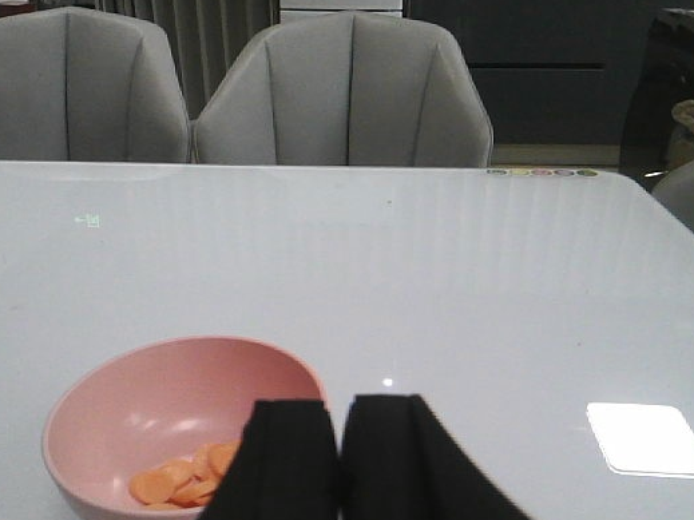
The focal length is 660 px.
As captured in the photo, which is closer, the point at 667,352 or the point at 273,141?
the point at 667,352

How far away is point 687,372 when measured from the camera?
458 mm

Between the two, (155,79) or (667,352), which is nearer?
(667,352)

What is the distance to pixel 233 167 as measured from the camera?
2.837 feet

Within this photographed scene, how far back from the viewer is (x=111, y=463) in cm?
33.9

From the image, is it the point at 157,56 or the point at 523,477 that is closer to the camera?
the point at 523,477

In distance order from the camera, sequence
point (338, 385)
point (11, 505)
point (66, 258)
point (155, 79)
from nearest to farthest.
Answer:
1. point (11, 505)
2. point (338, 385)
3. point (66, 258)
4. point (155, 79)

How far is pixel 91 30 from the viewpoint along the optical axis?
3.769 ft

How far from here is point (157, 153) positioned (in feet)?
3.57

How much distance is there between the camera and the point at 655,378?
1.478ft

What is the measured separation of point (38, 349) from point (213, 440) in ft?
0.60

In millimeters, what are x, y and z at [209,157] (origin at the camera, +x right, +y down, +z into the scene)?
(-225, -168, 1070)

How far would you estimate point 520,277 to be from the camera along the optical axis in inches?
23.10

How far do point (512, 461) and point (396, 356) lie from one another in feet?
0.39

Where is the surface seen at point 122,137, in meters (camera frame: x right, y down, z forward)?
(-0.392, -0.215, 1.143)

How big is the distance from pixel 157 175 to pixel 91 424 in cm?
54.7

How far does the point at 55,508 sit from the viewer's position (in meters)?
0.33

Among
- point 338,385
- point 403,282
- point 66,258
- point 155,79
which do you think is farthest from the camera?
point 155,79

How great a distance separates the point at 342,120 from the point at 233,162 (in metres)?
0.21

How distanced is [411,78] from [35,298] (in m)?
0.75

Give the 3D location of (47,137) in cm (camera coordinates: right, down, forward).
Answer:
(-53.7, -22.0, 117.3)

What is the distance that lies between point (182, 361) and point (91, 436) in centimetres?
6.2

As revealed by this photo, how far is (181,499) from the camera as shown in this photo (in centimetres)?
32.3
